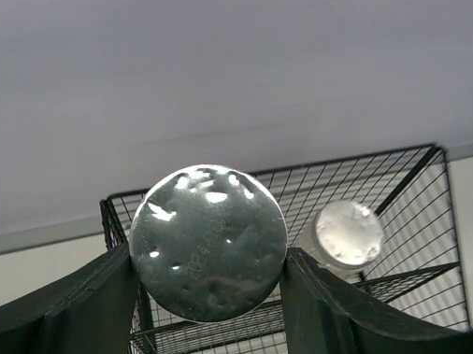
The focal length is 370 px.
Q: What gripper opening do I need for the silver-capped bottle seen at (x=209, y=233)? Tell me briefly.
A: The silver-capped bottle seen at (x=209, y=233) is approximately 2.3 in in width.
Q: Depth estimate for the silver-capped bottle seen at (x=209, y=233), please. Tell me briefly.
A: The silver-capped bottle seen at (x=209, y=233) has a depth from the camera of 5.2 in.
